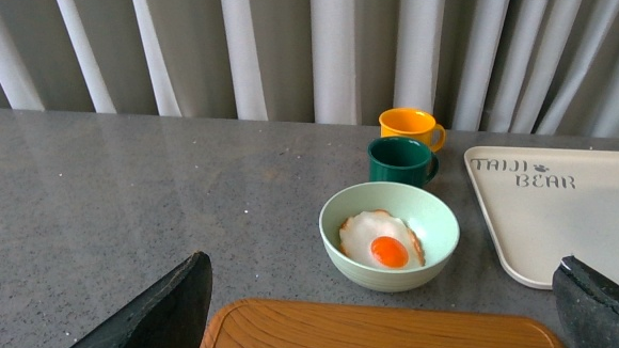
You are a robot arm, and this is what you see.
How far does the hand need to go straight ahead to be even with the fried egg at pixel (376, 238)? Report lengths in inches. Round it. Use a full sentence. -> The remaining forward travel before the fingers are even with the fried egg at pixel (376, 238) is 10 inches.
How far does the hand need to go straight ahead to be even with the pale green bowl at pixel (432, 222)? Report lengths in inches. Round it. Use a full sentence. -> The remaining forward travel before the fingers are even with the pale green bowl at pixel (432, 222) is 11 inches.
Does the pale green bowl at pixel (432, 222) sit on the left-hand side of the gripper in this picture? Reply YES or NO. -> NO
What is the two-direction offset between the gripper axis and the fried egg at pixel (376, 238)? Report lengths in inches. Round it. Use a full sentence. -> To center the fried egg at pixel (376, 238) on the tool axis, the gripper moves 1 inch right and 8 inches down.
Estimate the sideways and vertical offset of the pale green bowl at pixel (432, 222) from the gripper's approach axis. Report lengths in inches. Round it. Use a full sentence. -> In the tool frame, pointing the fingers straight at the pale green bowl at pixel (432, 222) calls for a shift of 3 inches right and 7 inches down.
